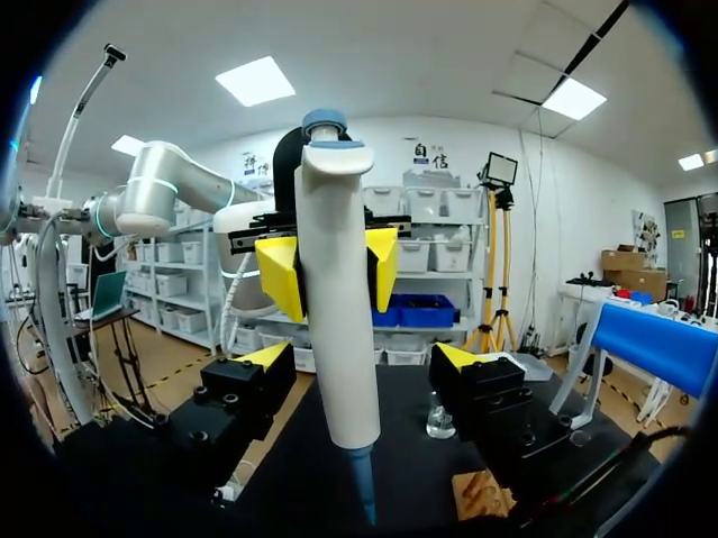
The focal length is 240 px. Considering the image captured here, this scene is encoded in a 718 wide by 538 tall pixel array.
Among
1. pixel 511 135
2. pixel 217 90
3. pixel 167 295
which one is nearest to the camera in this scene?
pixel 217 90

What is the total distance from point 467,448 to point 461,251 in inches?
59.77

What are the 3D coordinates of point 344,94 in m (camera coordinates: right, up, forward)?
(-0.154, 1.695, 1.860)

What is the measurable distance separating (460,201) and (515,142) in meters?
1.429

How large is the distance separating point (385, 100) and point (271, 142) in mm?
1438

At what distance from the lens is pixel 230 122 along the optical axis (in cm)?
214.0

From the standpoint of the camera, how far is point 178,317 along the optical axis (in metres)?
2.248

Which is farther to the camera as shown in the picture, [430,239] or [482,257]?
[482,257]

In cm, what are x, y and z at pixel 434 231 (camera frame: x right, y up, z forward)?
(69.3, 34.0, 209.4)

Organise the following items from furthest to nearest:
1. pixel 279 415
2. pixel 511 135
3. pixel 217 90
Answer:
1. pixel 511 135
2. pixel 217 90
3. pixel 279 415

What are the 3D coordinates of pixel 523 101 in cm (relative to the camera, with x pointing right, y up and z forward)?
(161.7, 164.3, 146.8)

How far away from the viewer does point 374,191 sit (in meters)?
1.743

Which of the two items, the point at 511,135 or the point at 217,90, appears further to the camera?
the point at 511,135

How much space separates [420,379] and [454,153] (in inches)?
92.03

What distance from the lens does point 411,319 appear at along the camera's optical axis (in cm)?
170.7

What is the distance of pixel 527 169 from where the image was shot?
201.6 centimetres

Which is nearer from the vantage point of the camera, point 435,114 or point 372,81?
point 372,81

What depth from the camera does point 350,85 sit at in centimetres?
171.3

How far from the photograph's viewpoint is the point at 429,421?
355mm

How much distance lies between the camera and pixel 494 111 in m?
1.802

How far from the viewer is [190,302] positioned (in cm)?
214.8

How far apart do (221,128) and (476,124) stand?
10.106 feet

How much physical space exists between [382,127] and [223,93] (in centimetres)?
175.2
